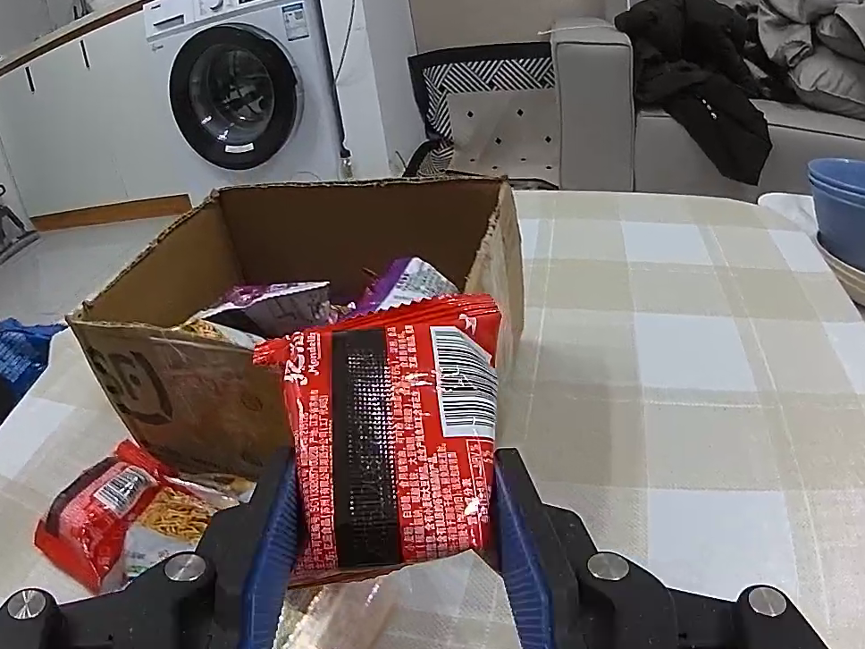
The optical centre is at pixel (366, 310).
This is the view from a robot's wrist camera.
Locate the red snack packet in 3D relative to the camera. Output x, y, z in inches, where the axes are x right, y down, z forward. (0.0, 0.9, 4.4)
